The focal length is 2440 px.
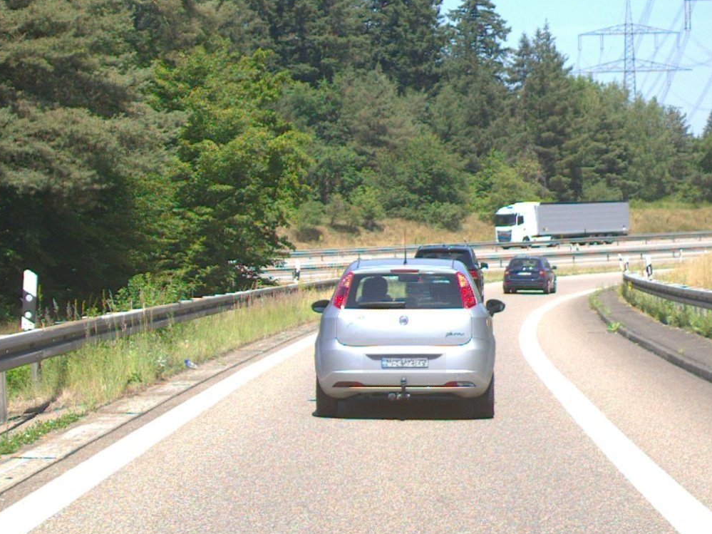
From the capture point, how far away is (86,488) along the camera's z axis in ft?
50.8

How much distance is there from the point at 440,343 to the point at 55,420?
3.78 metres

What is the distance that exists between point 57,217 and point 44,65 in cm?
421

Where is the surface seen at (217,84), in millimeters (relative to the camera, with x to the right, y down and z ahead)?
(-3557, -4674, 63076)

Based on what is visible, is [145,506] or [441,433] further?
[441,433]

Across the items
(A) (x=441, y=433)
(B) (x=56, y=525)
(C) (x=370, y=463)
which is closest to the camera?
(B) (x=56, y=525)

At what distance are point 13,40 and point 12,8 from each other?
0.68m

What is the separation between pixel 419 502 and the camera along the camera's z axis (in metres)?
14.9

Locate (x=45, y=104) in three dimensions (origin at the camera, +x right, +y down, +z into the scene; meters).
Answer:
(-6.19, -3.22, 48.84)

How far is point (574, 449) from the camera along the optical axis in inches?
750

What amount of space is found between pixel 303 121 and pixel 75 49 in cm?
2270

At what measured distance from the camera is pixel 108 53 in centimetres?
5308

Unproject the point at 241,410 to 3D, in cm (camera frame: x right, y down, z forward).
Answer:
(-108, 135, 2309)

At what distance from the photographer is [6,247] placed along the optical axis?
50.1 m

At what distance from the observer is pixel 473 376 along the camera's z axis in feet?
69.1

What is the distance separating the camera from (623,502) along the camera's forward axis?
14.9m

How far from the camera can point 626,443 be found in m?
19.6

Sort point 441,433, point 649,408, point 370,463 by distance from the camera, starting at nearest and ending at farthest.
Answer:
point 370,463 < point 441,433 < point 649,408

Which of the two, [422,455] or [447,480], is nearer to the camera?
[447,480]

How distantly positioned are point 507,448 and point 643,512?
4787 millimetres

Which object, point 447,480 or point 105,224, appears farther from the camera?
point 105,224

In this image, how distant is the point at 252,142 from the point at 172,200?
23.7 ft

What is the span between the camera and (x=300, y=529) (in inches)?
523
